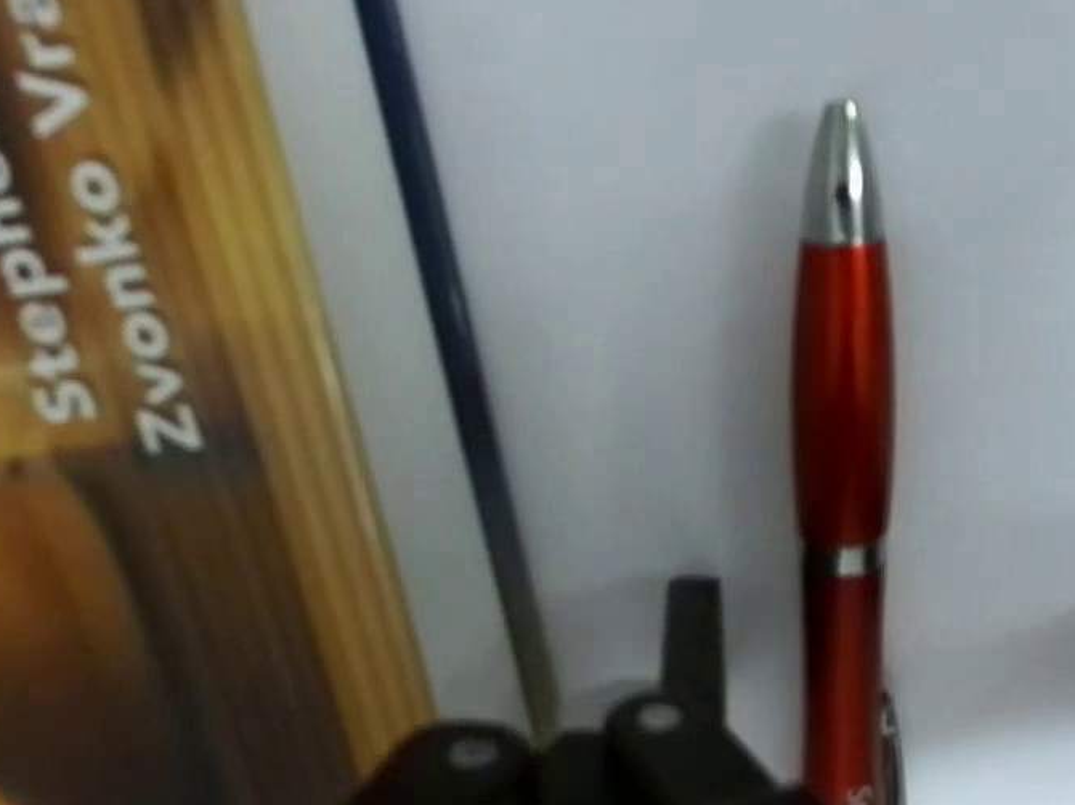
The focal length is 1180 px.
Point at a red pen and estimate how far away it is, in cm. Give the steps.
Location: (841, 403)
Endpoints: (795, 484), (891, 483)
Span in pixels = sqrt((891 - 795)**2 + (484 - 483)**2) = 96 px
True span ~ 1.2 cm
Depth = focal length * true span / span in pixels = 1180 * 1.2 / 96 = 14.8 cm
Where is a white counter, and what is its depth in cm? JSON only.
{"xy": [1018, 403], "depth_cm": 15.1}
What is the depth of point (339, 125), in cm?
13.5
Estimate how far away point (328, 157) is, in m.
0.130
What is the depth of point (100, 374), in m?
0.128
